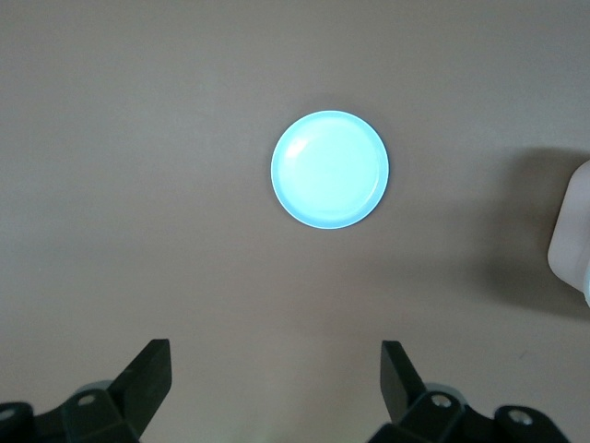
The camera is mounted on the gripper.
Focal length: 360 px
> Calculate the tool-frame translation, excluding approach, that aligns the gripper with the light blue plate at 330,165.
Move 6.2 centimetres to the right and 12.2 centimetres up.
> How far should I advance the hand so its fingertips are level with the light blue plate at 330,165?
I'd say 42.3 centimetres.
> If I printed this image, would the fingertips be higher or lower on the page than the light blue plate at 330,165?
In the image, the fingertips appear lower than the light blue plate at 330,165.
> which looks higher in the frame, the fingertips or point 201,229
In the frame, point 201,229 appears higher than the fingertips.
